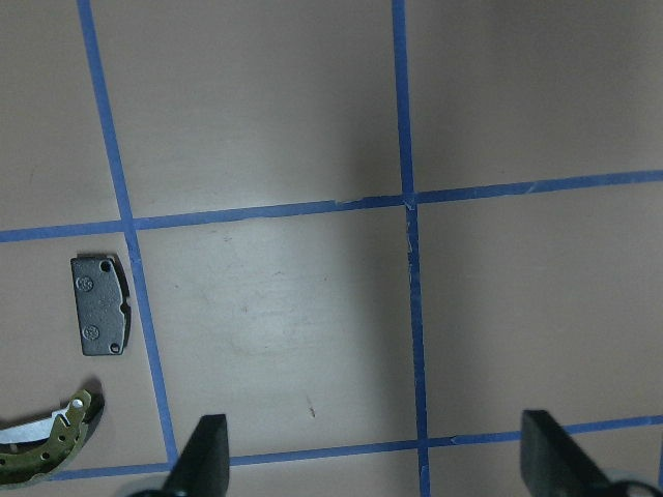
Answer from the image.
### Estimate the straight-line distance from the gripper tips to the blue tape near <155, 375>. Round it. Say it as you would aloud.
Thirty-four centimetres

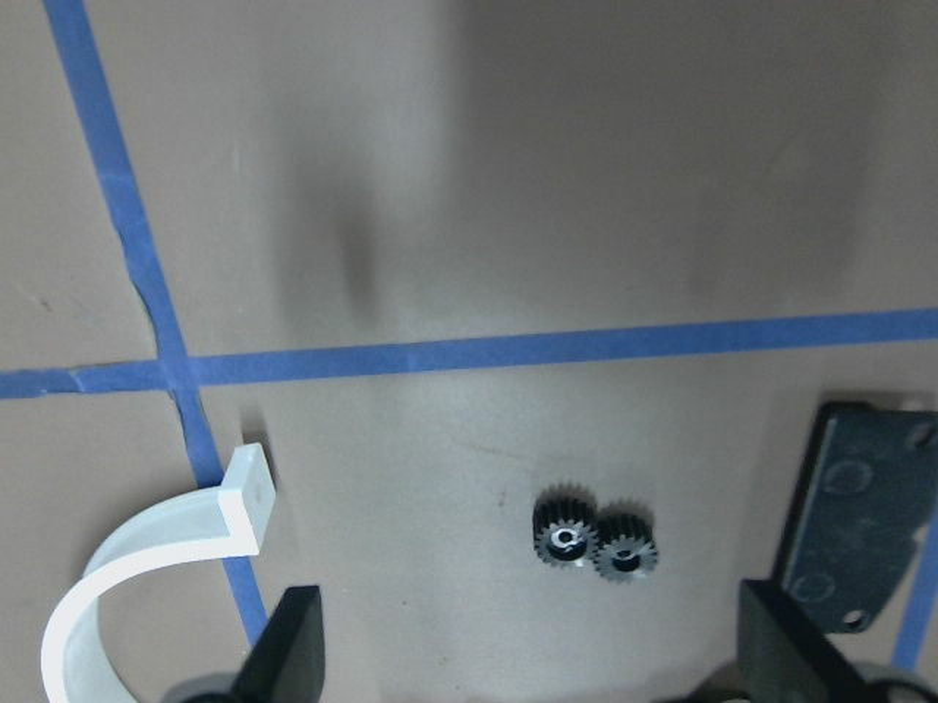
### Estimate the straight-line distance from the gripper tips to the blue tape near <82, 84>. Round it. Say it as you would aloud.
Seventeen centimetres

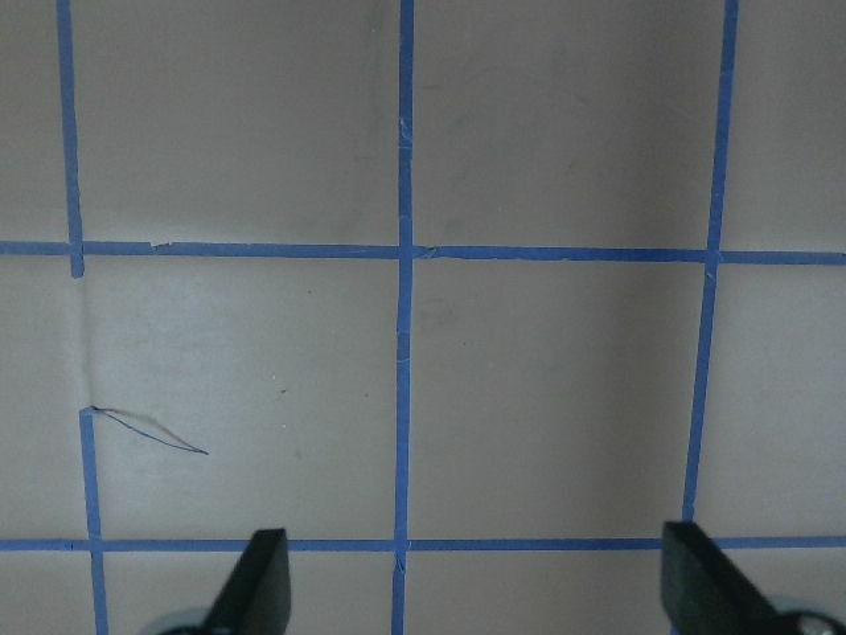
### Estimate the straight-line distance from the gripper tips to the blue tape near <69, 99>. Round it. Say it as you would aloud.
Forty-four centimetres

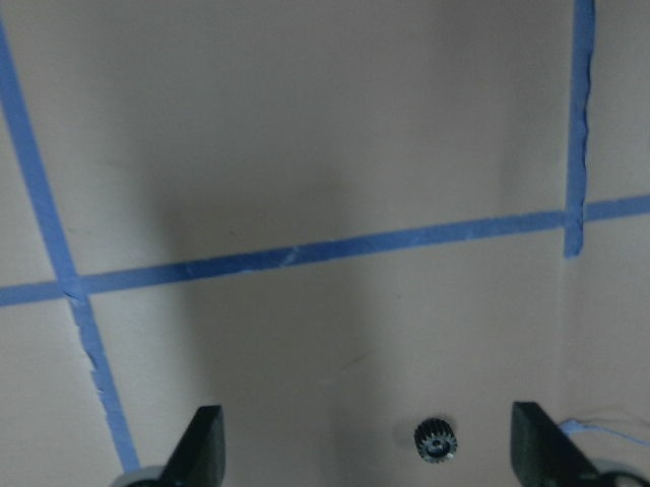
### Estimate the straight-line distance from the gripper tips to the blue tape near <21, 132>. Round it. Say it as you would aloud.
Eighteen centimetres

